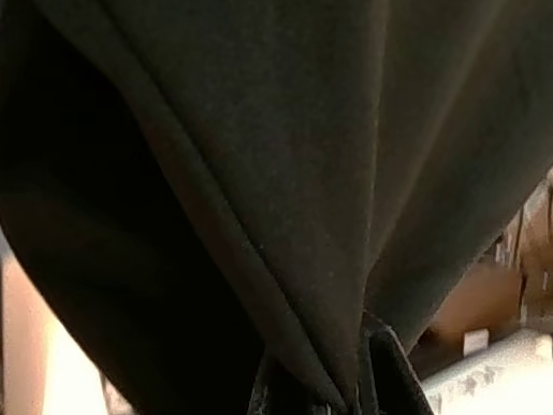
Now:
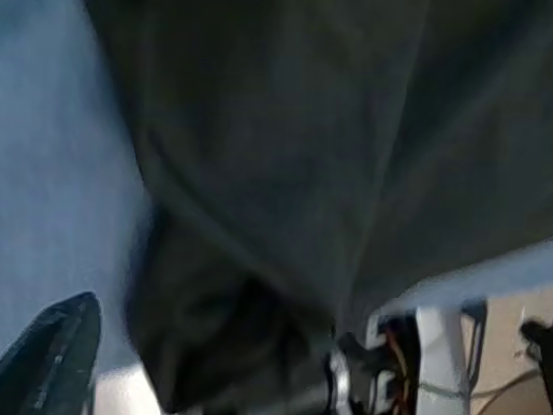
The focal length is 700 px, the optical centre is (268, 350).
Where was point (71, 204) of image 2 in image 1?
out of view
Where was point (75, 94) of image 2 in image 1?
out of view
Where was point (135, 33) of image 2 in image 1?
out of view
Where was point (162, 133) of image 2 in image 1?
out of view
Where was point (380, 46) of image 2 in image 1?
out of view
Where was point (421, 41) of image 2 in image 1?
out of view
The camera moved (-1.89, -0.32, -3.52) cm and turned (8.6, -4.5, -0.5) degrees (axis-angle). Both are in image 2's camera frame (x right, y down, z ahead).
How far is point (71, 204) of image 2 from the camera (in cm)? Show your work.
In image 1: out of view, so can't triangulate
Depth ≈ 20.8 cm
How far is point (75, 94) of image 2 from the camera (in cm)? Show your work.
In image 1: out of view, so can't triangulate
Depth ≈ 19.0 cm
